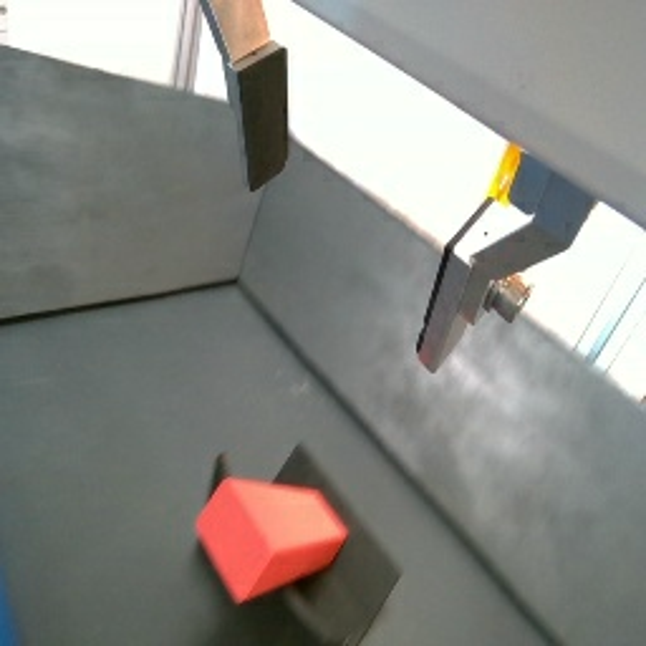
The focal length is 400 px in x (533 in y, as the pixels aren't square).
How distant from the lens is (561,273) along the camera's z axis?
52.3 cm

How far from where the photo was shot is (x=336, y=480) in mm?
403

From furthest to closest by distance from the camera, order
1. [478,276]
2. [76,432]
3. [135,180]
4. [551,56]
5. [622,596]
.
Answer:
[135,180] > [622,596] > [76,432] > [478,276] > [551,56]

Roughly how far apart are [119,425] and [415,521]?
0.966 ft

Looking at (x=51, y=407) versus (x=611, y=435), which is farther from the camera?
(x=611, y=435)

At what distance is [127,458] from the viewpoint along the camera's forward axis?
33.3 cm

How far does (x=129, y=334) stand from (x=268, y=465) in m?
0.19

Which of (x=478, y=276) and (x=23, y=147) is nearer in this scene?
(x=478, y=276)

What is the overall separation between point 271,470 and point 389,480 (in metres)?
0.13

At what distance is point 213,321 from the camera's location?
0.51m

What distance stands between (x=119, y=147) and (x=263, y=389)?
0.28m

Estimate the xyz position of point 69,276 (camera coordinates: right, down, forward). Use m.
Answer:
(-0.264, -0.040, 0.421)

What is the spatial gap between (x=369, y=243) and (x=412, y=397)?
17.7 centimetres

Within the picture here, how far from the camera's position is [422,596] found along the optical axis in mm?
346

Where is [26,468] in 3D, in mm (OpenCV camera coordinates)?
(-220, 81, 297)

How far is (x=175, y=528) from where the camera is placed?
0.31 meters

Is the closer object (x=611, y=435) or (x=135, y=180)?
(x=611, y=435)

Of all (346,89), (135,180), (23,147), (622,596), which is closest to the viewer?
(622,596)

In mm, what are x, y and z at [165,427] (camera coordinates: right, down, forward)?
(-141, 72, 370)

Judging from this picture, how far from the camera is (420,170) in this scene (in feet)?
1.98

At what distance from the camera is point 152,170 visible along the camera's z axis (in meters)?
0.50

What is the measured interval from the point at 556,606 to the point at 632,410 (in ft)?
0.56

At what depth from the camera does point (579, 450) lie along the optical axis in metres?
0.41
